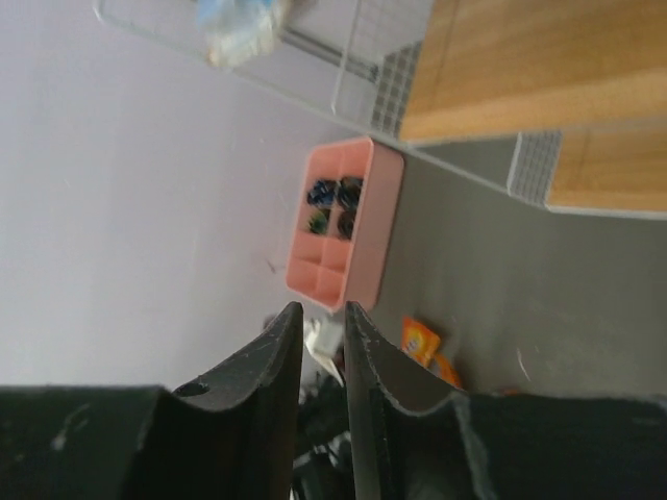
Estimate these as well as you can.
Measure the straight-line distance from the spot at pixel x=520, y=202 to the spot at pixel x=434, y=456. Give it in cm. 54.9
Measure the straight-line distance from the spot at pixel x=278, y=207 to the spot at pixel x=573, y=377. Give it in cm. 60.9
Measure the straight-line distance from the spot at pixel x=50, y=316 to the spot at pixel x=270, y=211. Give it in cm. 43.1
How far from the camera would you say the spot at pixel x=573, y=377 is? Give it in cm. 43.7
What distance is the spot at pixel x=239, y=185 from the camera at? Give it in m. 0.809
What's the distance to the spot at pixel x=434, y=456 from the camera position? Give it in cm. 3.4
